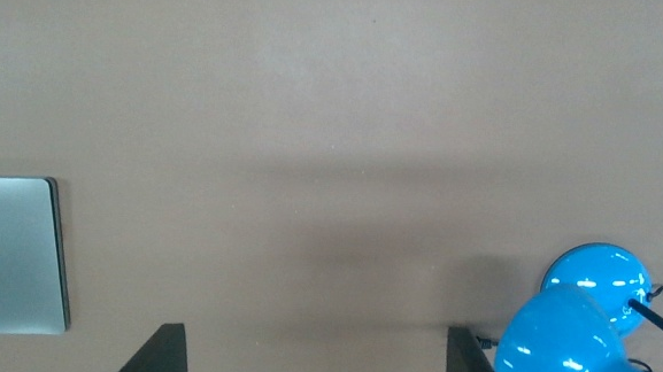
> gripper has to go left to reach the blue lamp near (561, 346)?
No.
> For the tool to point directly at the blue lamp near (561, 346), does it move up or down in the camera picture? Answer in a sentence.
To be aimed dead at the blue lamp near (561, 346), I should move in my camera view down.
> How much more forward travel do the fingers need to be level with the blue lamp near (561, 346)? Answer in a sentence.
Moving straight along its axis, the tool tip reaches the level of the blue lamp near (561, 346) after 0.172 m.
